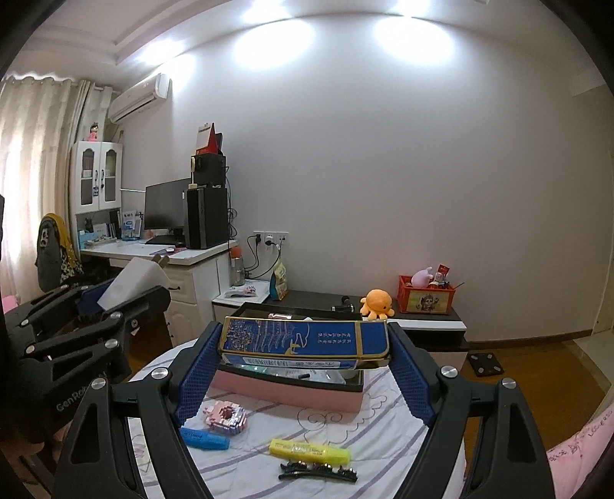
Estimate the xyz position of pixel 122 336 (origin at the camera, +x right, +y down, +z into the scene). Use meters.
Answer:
(-0.089, 0.037, 0.089)

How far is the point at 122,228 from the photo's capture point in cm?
185.0

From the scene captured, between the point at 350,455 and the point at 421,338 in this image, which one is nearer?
the point at 350,455

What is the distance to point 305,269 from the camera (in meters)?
1.548

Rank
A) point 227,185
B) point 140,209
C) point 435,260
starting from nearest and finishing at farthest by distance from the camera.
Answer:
1. point 435,260
2. point 227,185
3. point 140,209

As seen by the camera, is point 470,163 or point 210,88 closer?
point 470,163

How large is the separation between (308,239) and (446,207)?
91.7 cm

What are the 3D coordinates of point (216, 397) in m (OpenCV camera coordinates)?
(-0.138, 0.216, 0.321)

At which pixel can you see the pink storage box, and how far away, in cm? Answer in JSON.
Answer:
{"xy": [288, 391], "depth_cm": 31.1}

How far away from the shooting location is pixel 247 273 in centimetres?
163.9

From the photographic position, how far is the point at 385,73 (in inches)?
43.49

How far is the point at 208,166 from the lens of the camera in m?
1.258

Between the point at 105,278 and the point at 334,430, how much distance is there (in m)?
2.069

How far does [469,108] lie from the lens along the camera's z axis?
1.021 meters

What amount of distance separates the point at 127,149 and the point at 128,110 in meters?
0.419

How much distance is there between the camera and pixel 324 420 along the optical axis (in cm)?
28.7

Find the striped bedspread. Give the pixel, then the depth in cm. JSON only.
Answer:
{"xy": [383, 433], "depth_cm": 25.0}

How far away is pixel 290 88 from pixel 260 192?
0.766 meters

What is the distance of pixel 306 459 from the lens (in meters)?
0.216
